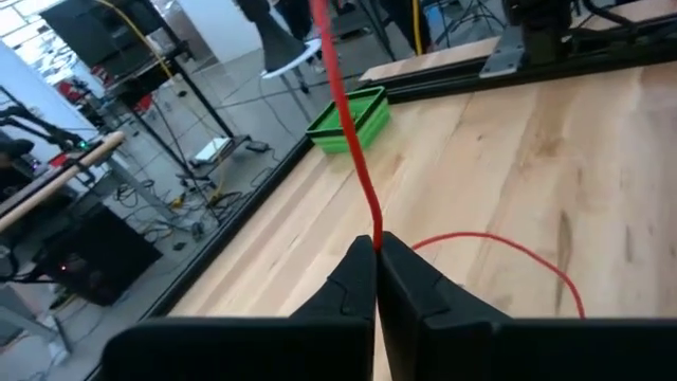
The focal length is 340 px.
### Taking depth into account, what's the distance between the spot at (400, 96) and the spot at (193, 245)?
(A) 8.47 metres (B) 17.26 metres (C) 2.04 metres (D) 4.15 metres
(C)

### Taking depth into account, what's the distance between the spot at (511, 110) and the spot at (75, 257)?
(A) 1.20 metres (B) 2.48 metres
(B)

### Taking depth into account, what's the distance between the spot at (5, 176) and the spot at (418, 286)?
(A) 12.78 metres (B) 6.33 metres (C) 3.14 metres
(C)

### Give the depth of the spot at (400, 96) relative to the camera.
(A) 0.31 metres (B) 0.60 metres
(B)

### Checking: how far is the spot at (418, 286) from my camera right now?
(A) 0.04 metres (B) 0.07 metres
(B)

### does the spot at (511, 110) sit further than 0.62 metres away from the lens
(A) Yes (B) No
(B)

